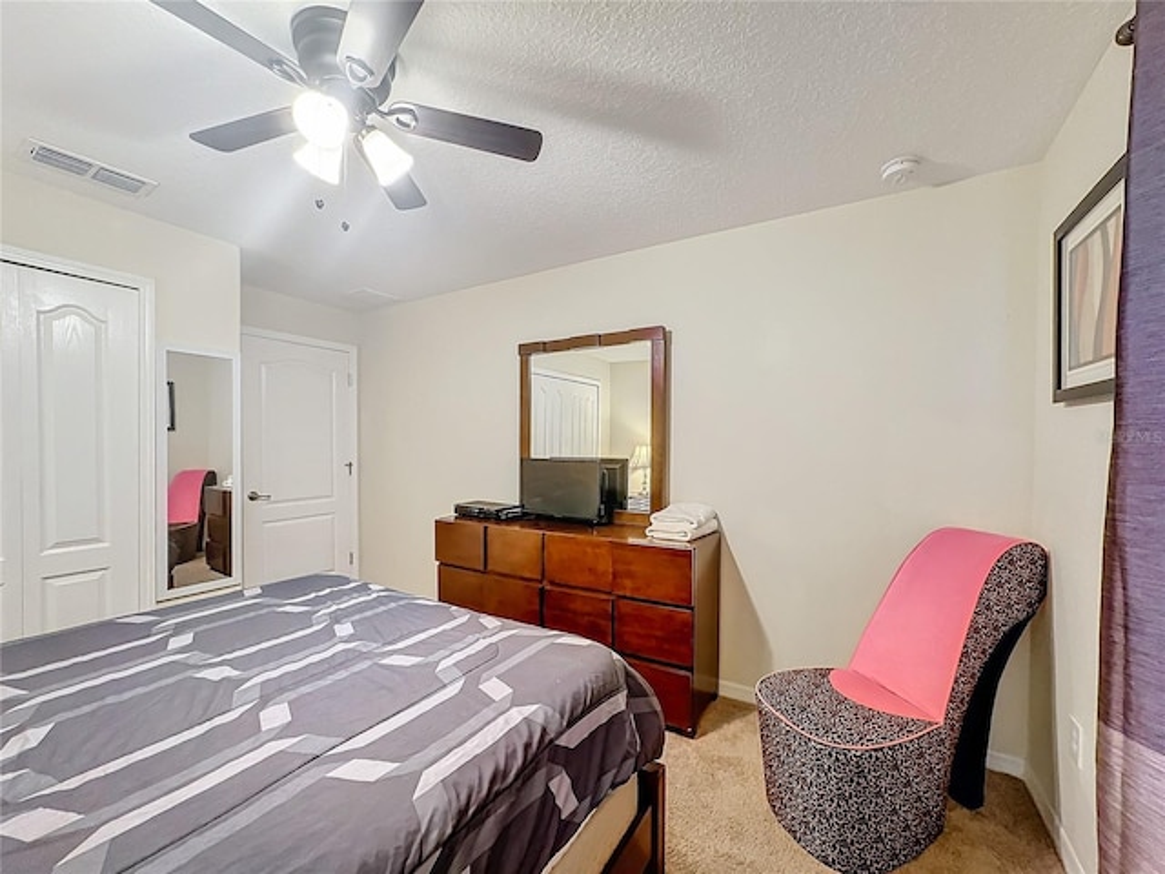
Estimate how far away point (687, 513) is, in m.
2.535
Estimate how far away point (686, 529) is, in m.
2.447
